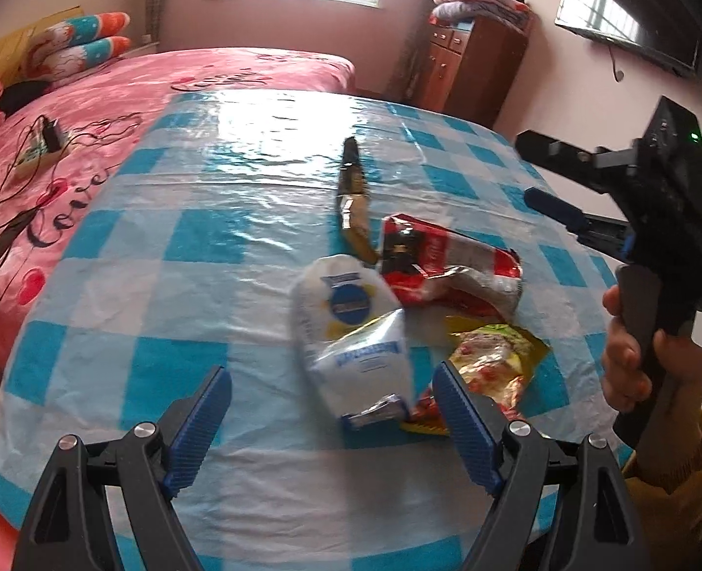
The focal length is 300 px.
Prompt: depth from camera for the spot at pixel (267,324)
Response: 16.2 centimeters.

Prompt: Which one's further back, the spot at pixel (191,134) or the spot at pixel (388,247)?
Response: The spot at pixel (191,134).

Prompt: Which would the camera see as farther away: the spot at pixel (429,78) or the spot at pixel (283,509)?
Response: The spot at pixel (429,78).

Prompt: In the actual world, the spot at pixel (490,386) is how far from the spot at pixel (283,509)?
Response: 11.4 centimeters.

Prompt: is the camera less than 8 centimeters away from the spot at pixel (253,390)
Reply YES or NO.
Response: NO.

